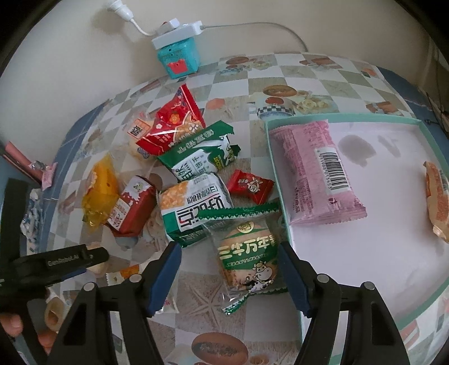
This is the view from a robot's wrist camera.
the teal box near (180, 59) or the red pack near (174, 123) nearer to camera The red pack is nearer the lens.
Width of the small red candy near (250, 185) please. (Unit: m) I'd say 0.023 meters.
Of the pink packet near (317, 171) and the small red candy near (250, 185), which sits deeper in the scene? Farther: the small red candy
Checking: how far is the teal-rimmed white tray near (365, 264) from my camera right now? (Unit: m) Maybe 0.112 meters.
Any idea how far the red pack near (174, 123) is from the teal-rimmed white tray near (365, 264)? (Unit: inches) My estimate is 9.0 inches.
